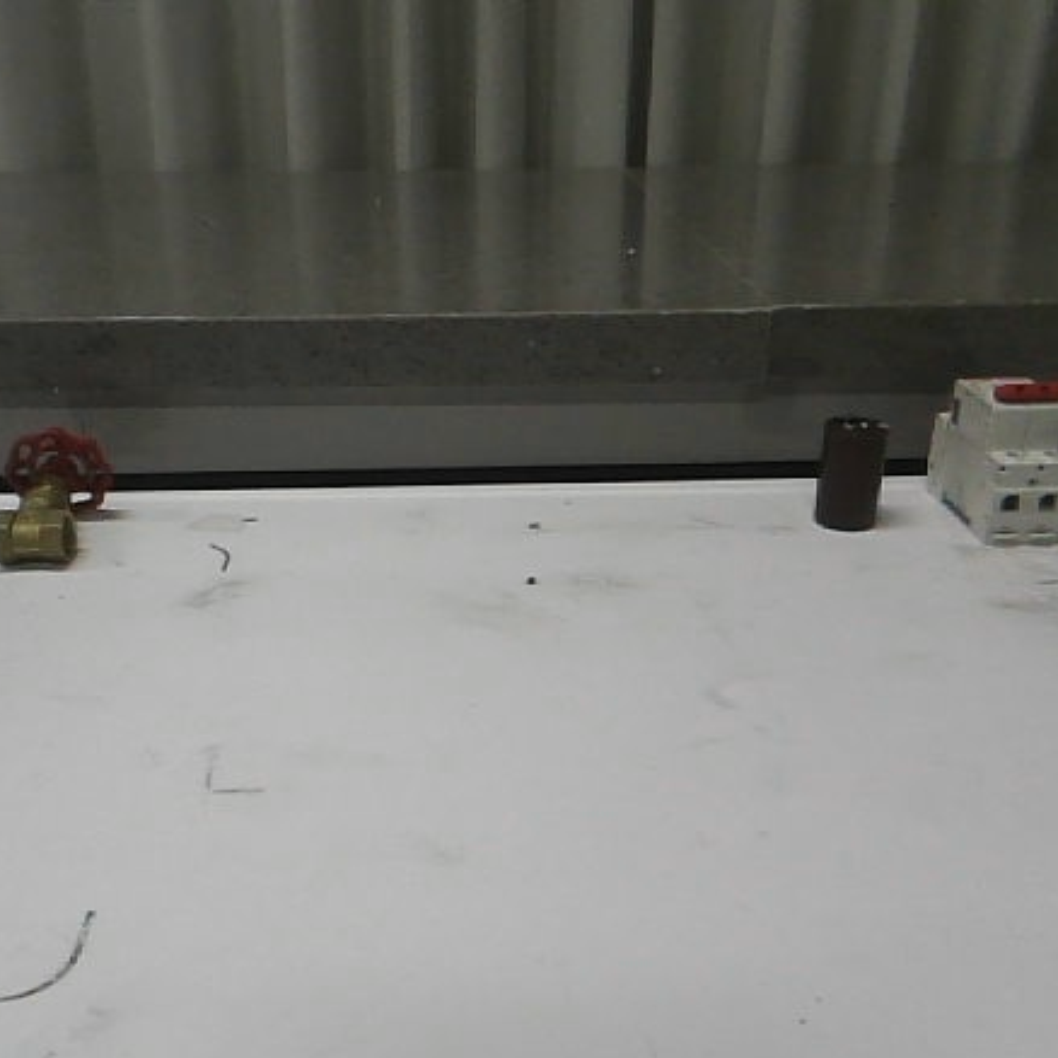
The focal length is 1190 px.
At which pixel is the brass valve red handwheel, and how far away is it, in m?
(49, 464), 0.602 m
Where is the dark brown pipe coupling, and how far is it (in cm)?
(851, 474), 57.7 cm
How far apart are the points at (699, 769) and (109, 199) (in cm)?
111.6
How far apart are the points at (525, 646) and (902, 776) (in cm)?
15.8
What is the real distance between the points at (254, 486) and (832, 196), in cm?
88.6
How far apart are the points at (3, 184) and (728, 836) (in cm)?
112.2
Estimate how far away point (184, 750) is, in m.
0.427
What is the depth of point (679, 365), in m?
0.621
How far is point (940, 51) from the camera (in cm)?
125.3
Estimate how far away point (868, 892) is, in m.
0.353
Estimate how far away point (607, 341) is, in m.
0.618
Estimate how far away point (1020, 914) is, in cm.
34.3
